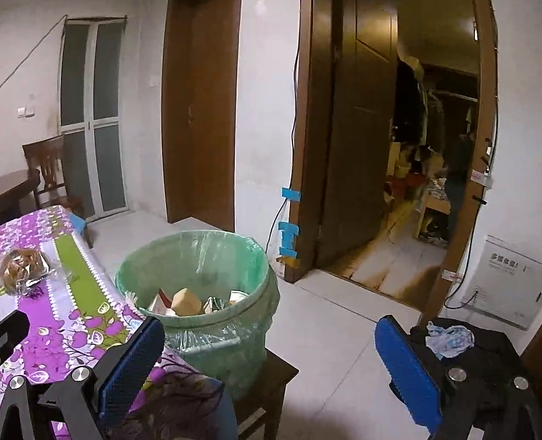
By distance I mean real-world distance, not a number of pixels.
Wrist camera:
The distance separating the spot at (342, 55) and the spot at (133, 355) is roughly 1686 mm.
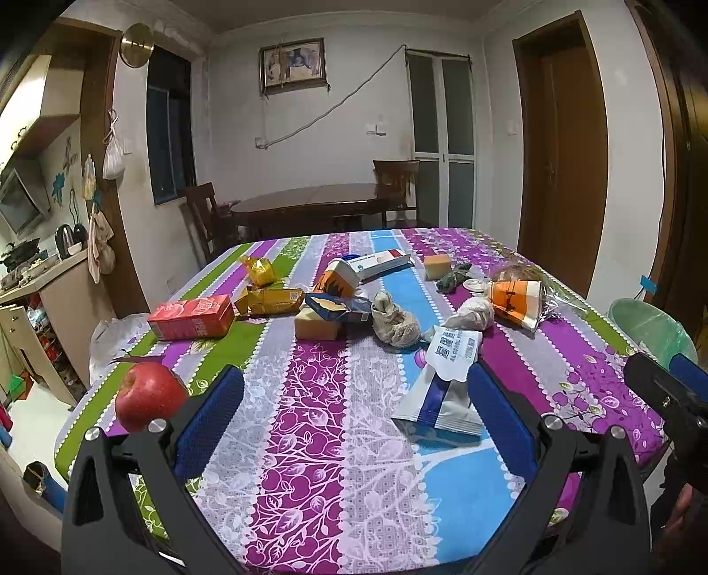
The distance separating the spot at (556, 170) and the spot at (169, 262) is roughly 2996 mm.
